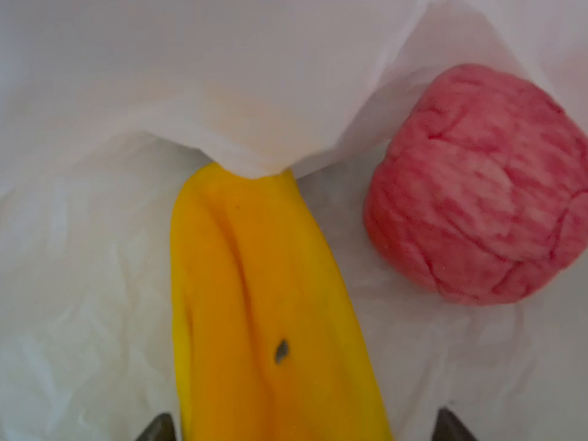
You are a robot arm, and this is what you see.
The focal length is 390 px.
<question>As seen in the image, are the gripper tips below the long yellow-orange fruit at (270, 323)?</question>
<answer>Yes.</answer>
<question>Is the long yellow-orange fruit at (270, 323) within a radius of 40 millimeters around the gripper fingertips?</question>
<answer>Yes.</answer>
